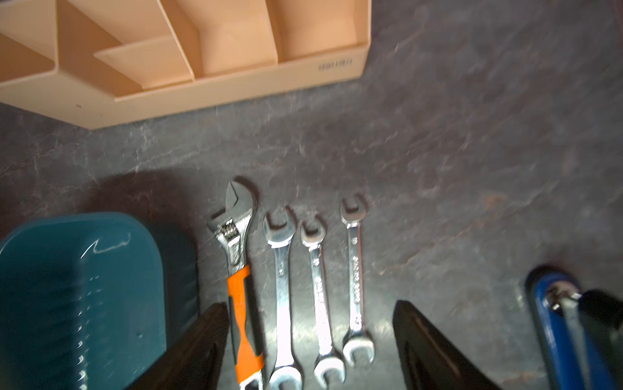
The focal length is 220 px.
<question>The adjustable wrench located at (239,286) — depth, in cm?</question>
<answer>21.9</answer>
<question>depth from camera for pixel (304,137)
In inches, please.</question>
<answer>9.4</answer>
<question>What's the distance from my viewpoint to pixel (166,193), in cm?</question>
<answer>25.1</answer>
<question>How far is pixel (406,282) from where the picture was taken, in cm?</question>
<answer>21.5</answer>
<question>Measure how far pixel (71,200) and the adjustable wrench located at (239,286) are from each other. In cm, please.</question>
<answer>23.4</answer>
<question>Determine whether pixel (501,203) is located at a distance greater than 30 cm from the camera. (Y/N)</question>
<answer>N</answer>
